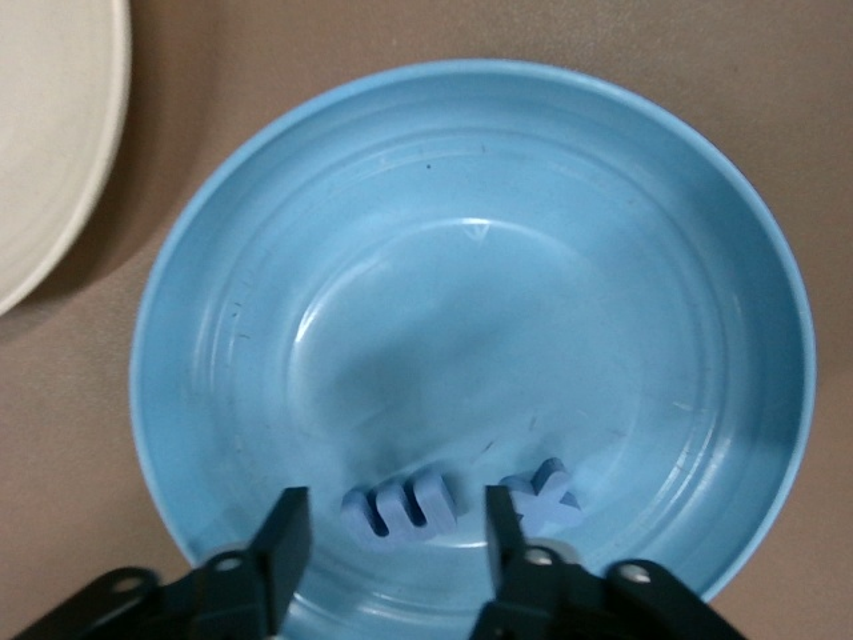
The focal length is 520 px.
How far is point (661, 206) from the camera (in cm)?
14.9
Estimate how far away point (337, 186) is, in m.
0.151
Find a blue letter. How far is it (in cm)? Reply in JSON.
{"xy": [407, 507], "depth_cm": 17.4}
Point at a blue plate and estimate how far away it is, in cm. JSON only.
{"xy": [467, 240], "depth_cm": 15.9}
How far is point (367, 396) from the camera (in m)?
0.173
